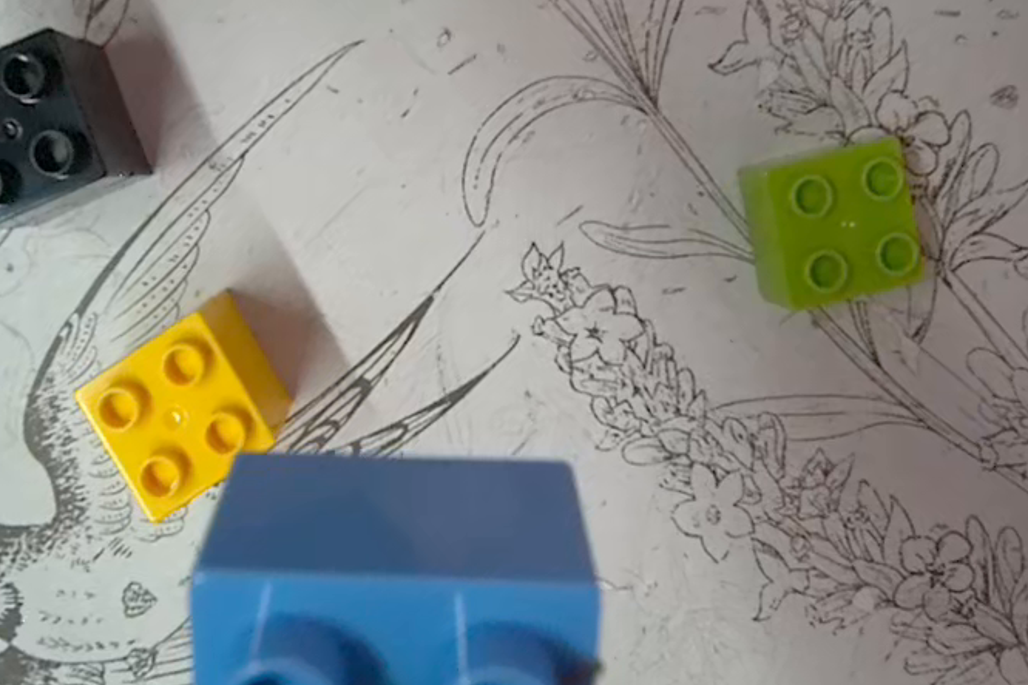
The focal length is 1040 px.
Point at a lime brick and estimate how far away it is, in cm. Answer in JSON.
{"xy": [832, 215], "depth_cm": 23.5}
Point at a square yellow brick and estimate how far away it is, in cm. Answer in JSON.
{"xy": [184, 408], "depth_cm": 22.1}
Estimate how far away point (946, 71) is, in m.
0.252
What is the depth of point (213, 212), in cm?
25.7
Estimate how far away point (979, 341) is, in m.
0.256
